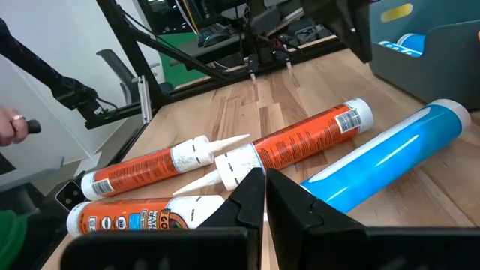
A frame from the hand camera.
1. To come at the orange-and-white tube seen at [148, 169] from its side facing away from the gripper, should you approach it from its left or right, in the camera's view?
left
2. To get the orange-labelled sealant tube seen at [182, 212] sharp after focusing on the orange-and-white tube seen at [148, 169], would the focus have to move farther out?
no
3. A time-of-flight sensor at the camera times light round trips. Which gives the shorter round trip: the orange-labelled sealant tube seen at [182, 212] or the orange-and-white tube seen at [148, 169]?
the orange-labelled sealant tube
